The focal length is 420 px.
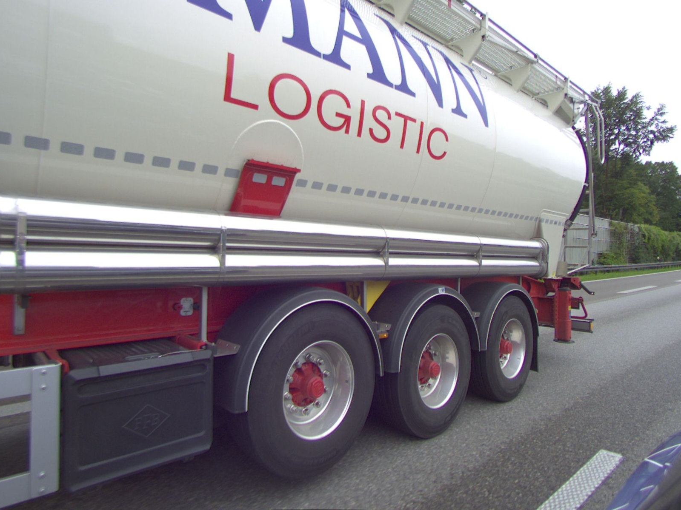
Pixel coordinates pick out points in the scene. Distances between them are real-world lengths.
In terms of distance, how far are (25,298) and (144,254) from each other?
5.91 ft

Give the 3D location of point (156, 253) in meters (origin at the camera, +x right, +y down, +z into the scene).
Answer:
(-1.71, -0.02, 3.85)

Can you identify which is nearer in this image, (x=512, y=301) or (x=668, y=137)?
(x=512, y=301)

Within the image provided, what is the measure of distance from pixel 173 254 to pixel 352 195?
1909 mm

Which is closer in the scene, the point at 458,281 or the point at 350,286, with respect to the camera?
the point at 350,286

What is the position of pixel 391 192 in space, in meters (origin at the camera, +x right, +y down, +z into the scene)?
(0.39, -0.46, 3.22)

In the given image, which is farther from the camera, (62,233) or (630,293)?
(630,293)

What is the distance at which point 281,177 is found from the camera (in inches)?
98.5

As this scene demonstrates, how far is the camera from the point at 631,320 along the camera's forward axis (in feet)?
32.1

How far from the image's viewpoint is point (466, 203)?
397cm

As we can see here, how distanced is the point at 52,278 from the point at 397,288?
2.48m

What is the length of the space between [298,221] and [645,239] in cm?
5396

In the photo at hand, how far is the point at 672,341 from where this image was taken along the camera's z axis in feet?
24.7

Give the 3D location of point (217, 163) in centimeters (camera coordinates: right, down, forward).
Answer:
(-64, -46, 218)

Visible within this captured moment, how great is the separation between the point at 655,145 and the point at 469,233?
75.5m

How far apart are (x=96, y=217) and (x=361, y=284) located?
215cm

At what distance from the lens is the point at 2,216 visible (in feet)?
5.94

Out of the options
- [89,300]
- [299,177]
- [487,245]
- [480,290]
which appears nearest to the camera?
[89,300]

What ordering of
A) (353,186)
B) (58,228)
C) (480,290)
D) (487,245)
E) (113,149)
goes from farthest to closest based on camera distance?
(480,290), (487,245), (353,186), (58,228), (113,149)

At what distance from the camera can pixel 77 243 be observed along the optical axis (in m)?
2.15

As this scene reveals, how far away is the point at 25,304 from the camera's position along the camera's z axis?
6.47ft

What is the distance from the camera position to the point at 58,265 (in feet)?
6.78

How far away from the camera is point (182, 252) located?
12.9 feet
